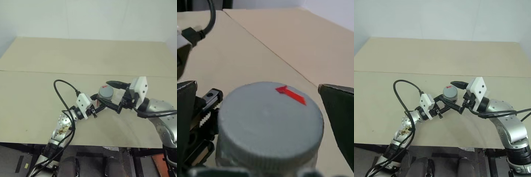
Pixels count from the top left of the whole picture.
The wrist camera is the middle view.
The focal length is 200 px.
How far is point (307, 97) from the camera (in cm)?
9.4
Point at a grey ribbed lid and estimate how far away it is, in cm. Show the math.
Location: (269, 124)
Edge pixels: (217, 119), (321, 140)
Span in the image = √((321 - 217)² + (140 - 119)²) = 106 px
Physical span ≈ 4.1 cm
Distance = focal length · physical span / span in the image = 200 · 4.1 / 106 = 7.7 cm
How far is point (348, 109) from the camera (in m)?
0.077
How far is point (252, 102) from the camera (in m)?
0.086
